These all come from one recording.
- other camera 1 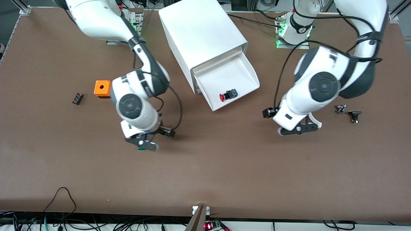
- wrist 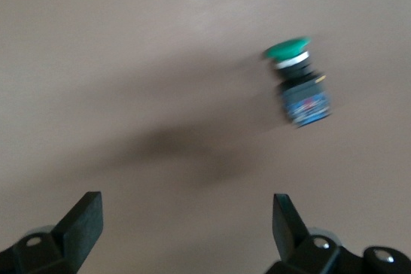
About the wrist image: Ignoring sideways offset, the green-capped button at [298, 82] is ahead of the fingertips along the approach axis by 11.5 cm.
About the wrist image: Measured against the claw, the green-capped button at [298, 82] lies right.
